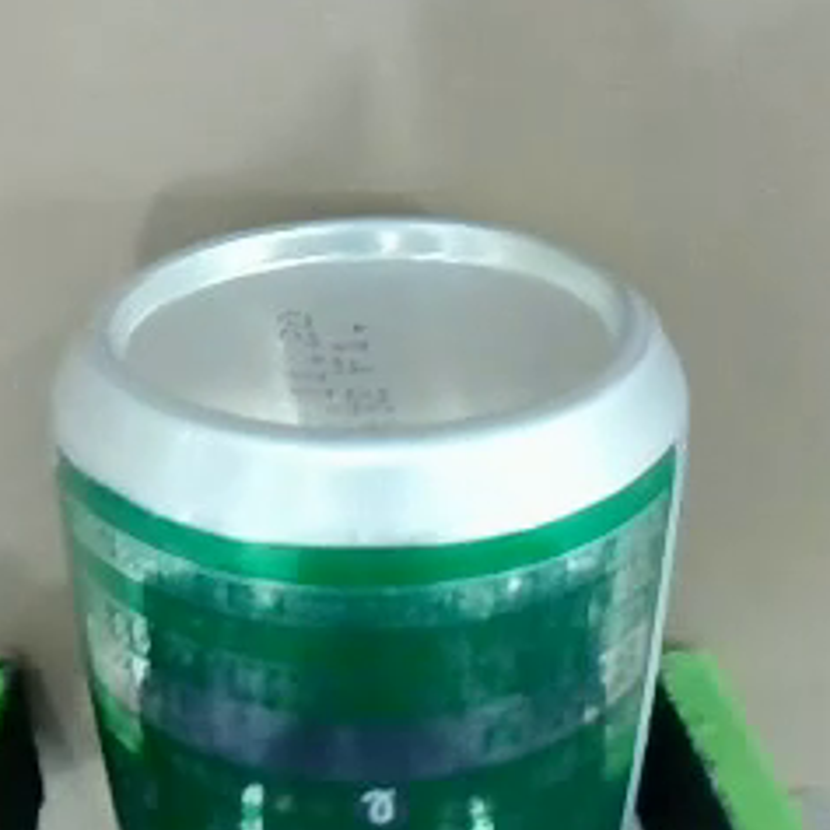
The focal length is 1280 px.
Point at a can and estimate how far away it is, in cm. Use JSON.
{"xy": [372, 478], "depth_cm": 8.8}
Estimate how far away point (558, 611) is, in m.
0.093
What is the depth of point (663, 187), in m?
0.126
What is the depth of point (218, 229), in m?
0.131
